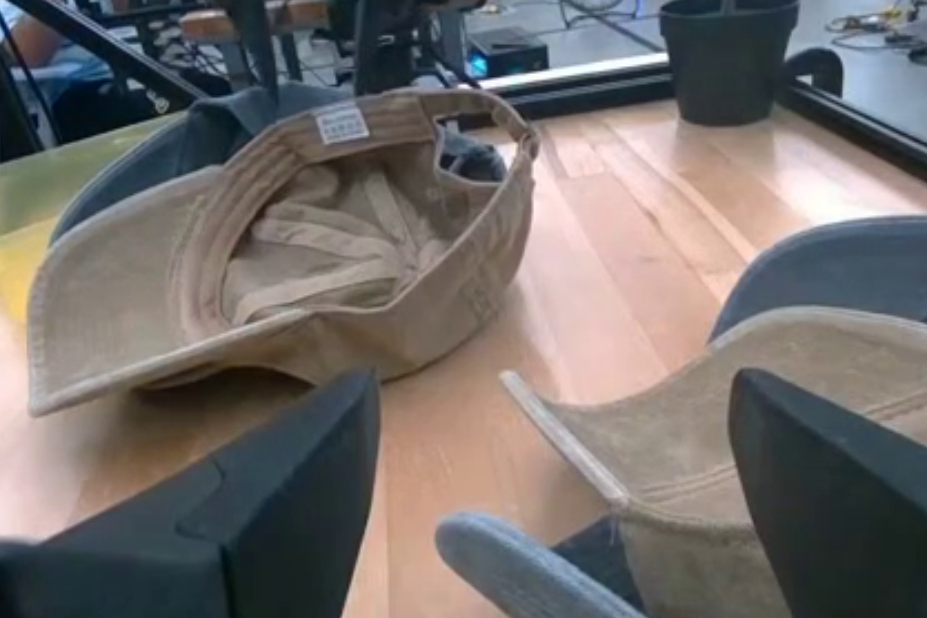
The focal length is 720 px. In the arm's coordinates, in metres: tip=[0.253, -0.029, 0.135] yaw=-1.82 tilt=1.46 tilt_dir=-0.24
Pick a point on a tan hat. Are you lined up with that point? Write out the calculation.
Tan hat: at (314, 261)
Where the gripper would land, going straight down: below the image
Gap right in the image ≈ -0.119 m
Gap up in the image ≈ 0.278 m
Image right, in the arm's axes = (cos(yaw), sin(yaw)) = (cos(-1.82), sin(-1.82)) = (-0.247, -0.969)
Image up, in the arm's axes = (-sin(yaw), cos(yaw)) = (0.969, -0.247)
Move = gap right × image right + gap up × image up = -0.119 × (-0.247, -0.969) + 0.278 × (0.969, -0.247) = (0.299, 0.047) m
Goal = tip + move = (0.253, -0.029) + (0.299, 0.047) = (0.552, 0.018) m
Length of the move = √(0.299² + 0.047²) = 0.303 m
Lined up (within 0.02 m)? 0.303 ≥ 0.02, so no
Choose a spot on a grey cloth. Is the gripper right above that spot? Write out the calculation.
Grey cloth: at (194, 145)
Where the gripper would land, going straight down: below the image
Gap right in the image ≈ -0.202 m
Gap up in the image ≈ 0.354 m
Image right, in the arm's axes = (cos(yaw), sin(yaw)) = (cos(-1.82), sin(-1.82)) = (-0.247, -0.969)
Image up, in the arm's axes = (-sin(yaw), cos(yaw)) = (0.969, -0.247)
Move = gap right × image right + gap up × image up = -0.202 × (-0.247, -0.969) + 0.354 × (0.969, -0.247) = (0.393, 0.108) m
Goal = tip + move = (0.253, -0.029) + (0.393, 0.108) = (0.646, 0.079) m
Length of the move = √(0.393² + 0.108²) = 0.408 m
Lined up (within 0.02 m)? 0.408 ≥ 0.02, so no
